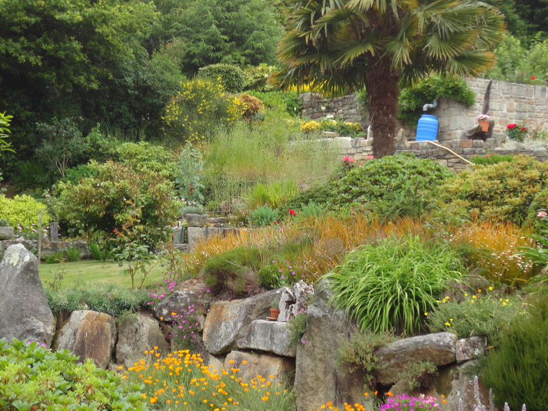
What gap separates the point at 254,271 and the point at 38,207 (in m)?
6.98

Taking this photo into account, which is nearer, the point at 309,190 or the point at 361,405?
the point at 361,405

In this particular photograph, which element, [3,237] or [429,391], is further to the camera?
[3,237]

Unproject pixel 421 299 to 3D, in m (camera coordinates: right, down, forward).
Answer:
(1.24, 0.79, 5.06)

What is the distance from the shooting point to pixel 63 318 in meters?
6.33

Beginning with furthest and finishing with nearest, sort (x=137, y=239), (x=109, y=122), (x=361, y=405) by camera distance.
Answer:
(x=109, y=122)
(x=137, y=239)
(x=361, y=405)

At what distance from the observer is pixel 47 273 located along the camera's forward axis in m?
8.43

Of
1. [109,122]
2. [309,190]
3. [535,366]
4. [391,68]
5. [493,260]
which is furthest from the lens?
[109,122]

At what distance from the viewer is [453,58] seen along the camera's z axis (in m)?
12.2

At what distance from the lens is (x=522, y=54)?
22.2 meters

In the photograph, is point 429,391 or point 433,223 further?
point 433,223

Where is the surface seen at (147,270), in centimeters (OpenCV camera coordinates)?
(-175, 89, 830)

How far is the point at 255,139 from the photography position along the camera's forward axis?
1428 cm

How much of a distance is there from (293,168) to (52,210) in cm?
517

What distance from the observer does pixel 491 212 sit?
7.06 metres

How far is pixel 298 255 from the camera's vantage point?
660 cm

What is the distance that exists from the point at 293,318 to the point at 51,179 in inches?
500

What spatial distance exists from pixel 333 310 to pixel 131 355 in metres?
2.34

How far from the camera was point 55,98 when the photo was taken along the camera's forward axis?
722 inches

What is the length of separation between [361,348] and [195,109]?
14064 mm

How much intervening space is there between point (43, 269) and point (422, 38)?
8314 millimetres

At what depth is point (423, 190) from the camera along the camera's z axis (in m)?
7.33

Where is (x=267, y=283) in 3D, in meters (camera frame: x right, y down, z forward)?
(-0.07, 0.84, 6.45)
